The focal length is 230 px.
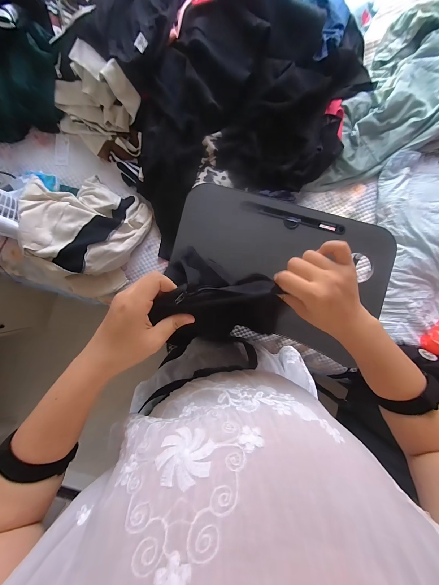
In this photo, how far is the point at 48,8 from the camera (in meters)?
0.784

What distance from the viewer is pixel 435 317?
34.16 inches

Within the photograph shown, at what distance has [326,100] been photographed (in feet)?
2.710

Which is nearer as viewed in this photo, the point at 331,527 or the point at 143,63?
the point at 331,527

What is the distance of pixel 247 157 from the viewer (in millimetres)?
781

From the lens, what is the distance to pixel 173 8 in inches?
28.16

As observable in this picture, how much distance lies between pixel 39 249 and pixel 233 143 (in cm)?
71.6

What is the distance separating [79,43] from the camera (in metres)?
0.729

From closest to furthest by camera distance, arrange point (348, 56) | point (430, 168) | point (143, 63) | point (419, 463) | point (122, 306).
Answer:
point (122, 306)
point (419, 463)
point (143, 63)
point (348, 56)
point (430, 168)

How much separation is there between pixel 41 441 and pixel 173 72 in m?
0.983

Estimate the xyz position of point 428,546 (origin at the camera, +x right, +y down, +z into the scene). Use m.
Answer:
(0.143, 0.174, 0.159)

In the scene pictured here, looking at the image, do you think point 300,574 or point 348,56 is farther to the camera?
point 348,56

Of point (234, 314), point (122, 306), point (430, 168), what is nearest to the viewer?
point (122, 306)

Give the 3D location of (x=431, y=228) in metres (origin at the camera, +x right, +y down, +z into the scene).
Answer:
(0.777, -0.233, 0.857)

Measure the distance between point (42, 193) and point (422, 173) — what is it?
134.7cm

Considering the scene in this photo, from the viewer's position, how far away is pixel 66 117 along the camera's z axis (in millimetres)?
875

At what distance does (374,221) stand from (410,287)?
11.20 inches

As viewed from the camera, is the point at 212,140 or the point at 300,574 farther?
the point at 212,140

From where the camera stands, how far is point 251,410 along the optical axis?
0.822ft

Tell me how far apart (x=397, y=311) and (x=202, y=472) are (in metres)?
0.931

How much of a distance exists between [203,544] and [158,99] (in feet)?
3.273

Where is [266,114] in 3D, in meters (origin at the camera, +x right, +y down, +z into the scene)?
(0.143, -0.540, 0.712)

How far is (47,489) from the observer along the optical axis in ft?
0.884
